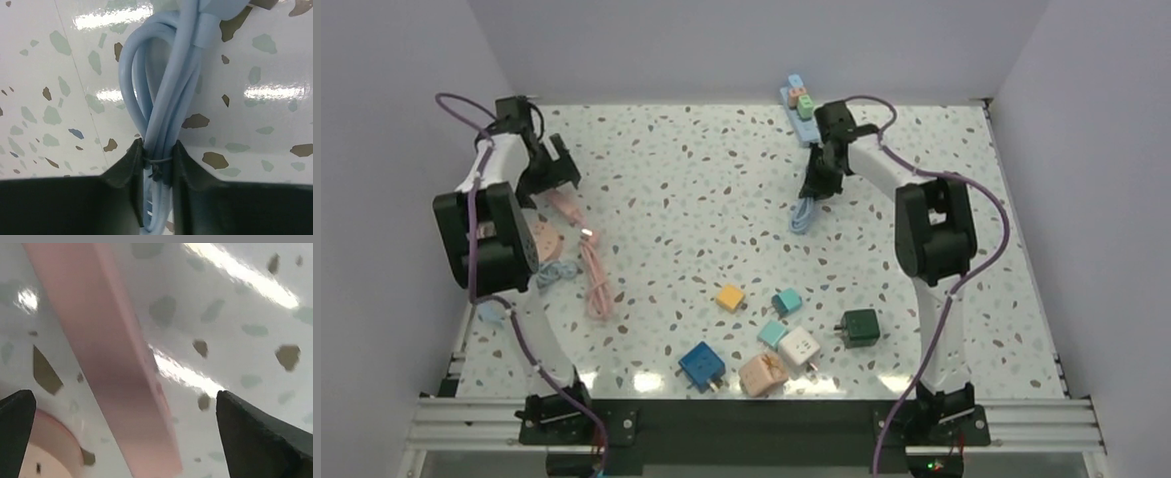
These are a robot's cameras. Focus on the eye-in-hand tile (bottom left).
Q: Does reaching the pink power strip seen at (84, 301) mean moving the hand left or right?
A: left
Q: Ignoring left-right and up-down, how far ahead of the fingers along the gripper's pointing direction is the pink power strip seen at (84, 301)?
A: 15 mm
